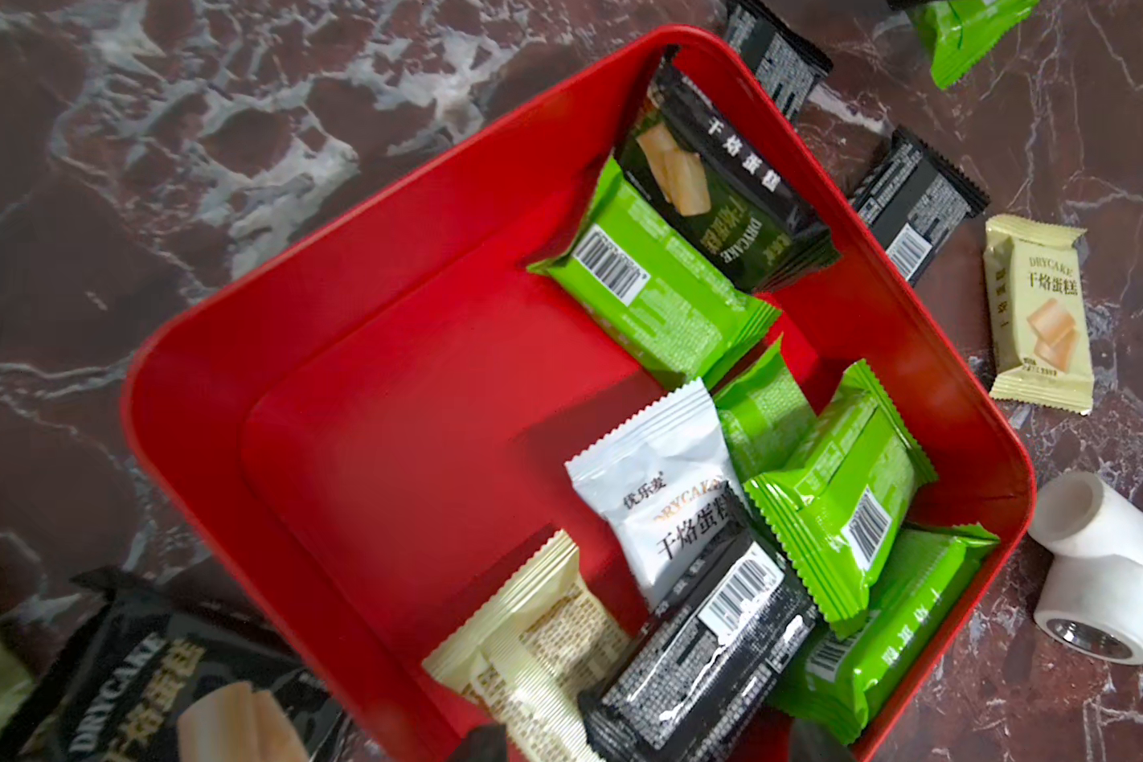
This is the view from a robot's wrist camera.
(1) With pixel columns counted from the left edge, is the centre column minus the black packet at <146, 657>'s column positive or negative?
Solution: positive
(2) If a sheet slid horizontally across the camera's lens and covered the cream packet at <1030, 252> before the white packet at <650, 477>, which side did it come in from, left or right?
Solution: right
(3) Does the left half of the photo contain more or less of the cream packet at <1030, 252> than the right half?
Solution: less
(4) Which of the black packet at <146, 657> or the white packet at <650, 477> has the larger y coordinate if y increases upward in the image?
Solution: the white packet
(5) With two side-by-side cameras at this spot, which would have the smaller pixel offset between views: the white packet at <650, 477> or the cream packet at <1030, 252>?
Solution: the cream packet
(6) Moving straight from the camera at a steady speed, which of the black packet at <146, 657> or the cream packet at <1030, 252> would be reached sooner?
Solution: the black packet
